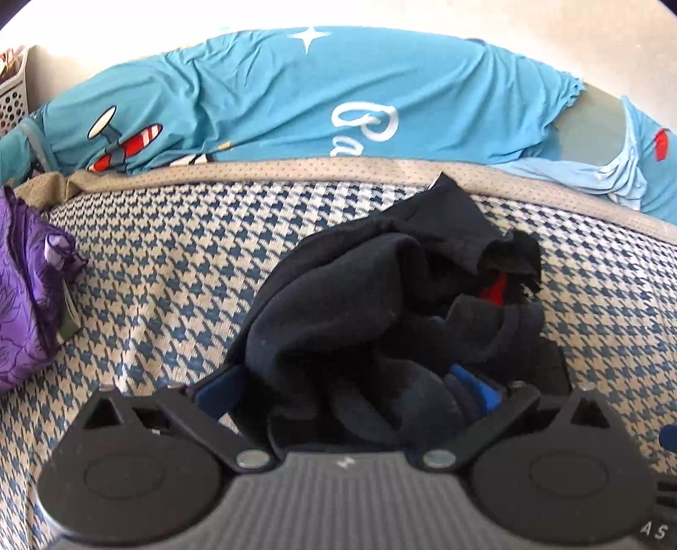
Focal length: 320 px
How much distance separates the camera from point (364, 163) (cm)? Return JSON.
Answer:
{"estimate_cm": 33.4}
camera to point (549, 317) distance pls
[cm] Return JSON.
Answer:
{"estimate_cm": 23.2}
What's the depth to point (479, 389) (cm)? Return JSON.
Answer:
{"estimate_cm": 10.5}
I want to know how far point (260, 228) is from the camera. [cm] Return JSON.
Answer:
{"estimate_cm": 29.3}
What's the z-distance of point (366, 21) from the camera (cm)? Return JSON.
Answer:
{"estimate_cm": 30.0}
What's the depth of point (551, 224) in this frame (cm)? Return JSON.
Answer:
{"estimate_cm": 30.2}
How far are point (366, 21) and point (214, 251) from each other (cm)? Return JSON.
Answer:
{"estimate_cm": 35.1}
Is point (214, 251) at less than 40cm from the camera? Return JSON.
Answer:
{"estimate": true}
